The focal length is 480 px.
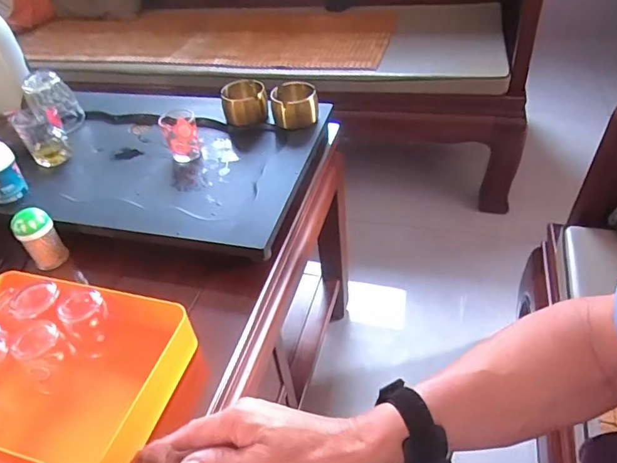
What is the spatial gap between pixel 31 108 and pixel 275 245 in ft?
1.755

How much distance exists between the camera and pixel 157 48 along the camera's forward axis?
1527 millimetres

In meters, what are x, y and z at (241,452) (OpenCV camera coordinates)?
(-0.046, 0.151, 0.329)

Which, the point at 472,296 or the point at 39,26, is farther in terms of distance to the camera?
the point at 39,26

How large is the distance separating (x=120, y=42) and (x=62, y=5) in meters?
0.387

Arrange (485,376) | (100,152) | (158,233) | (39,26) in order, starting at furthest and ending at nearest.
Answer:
1. (39,26)
2. (100,152)
3. (158,233)
4. (485,376)

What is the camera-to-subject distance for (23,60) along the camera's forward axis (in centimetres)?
91.0

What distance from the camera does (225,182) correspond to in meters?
0.724

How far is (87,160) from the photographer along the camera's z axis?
2.729ft

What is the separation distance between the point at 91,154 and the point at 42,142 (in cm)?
7.9

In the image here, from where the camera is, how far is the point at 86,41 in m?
1.655

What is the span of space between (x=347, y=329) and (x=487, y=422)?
0.838 meters

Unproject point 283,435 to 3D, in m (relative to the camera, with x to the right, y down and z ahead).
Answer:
(-0.017, 0.138, 0.324)

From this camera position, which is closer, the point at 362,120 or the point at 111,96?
the point at 111,96

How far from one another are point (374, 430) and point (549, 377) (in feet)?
0.463

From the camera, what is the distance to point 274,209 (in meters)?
0.663

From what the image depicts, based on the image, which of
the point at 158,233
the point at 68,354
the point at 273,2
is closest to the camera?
the point at 68,354

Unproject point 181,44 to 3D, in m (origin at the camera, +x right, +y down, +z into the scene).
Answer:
(-0.414, -0.610, 1.562)

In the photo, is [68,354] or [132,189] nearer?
[68,354]

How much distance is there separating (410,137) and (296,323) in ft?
2.239

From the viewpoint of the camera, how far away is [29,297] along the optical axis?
1.838 feet

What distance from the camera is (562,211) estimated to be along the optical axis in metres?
1.434

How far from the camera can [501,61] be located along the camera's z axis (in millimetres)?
1182
